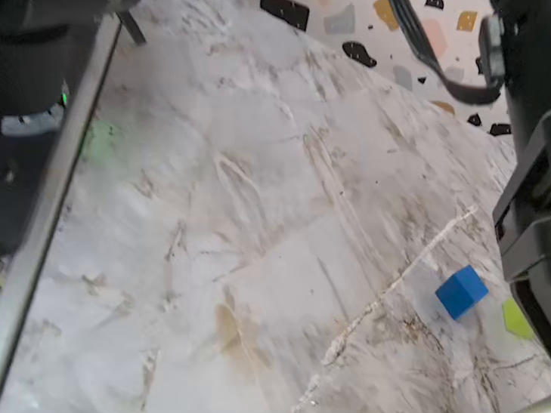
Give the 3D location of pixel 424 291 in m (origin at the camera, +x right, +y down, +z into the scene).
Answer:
(0.128, 0.069, 0.431)

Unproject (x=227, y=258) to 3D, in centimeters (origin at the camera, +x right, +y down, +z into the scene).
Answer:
(-2.9, 3.5, 37.8)

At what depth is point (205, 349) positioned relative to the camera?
0.33 m

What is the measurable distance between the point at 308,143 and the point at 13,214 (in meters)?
0.23

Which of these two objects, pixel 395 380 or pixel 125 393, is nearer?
pixel 125 393

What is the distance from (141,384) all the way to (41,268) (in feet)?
0.27

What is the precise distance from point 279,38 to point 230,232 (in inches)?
10.31

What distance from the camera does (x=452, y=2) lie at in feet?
2.10

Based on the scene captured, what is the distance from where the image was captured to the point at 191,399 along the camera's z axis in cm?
30.7

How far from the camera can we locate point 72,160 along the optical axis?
38.2 centimetres

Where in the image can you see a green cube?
[516,315]

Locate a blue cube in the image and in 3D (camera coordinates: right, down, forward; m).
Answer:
[462, 293], at (0.158, 0.069, 0.413)

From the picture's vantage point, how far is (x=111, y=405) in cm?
29.3

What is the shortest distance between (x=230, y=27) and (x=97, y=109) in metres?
0.18

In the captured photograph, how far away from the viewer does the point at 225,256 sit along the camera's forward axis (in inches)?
14.91

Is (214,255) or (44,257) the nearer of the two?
(44,257)

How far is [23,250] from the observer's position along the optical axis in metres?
0.33

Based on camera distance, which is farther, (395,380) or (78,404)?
(395,380)

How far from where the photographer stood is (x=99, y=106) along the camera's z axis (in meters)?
0.42
